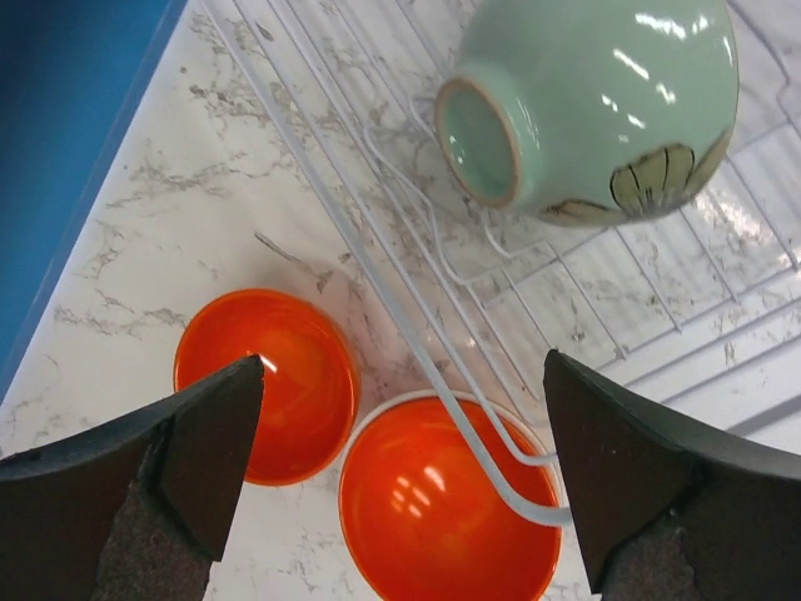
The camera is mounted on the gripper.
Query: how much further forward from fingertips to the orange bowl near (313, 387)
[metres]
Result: 0.072 m.
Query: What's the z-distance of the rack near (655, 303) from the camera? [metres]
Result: 0.269 m.
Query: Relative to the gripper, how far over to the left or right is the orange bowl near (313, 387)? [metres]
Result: Left 0.056 m.
